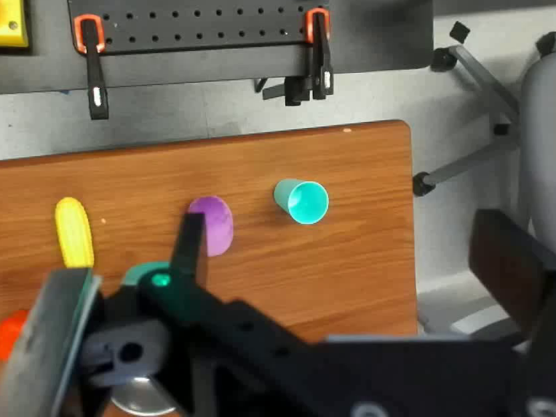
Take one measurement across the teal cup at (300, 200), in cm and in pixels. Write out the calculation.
Real span ~ 5.1 cm
Edge pixels: (297, 222), (303, 181)
Span in the image = sqrt((303 - 297)**2 + (222 - 181)**2) = 41 px
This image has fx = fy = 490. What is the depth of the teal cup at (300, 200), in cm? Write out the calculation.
Distance = focal length * real span / span in the image = 490 * 5.1 / 41 = 61.0 cm
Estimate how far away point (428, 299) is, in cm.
163.0
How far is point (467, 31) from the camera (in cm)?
150.1
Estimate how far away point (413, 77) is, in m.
1.474
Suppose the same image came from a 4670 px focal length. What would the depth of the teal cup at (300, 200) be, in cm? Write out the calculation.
Distance = focal length * real span / span in the image = 4670 * 5.1 / 41 = 580.9 cm
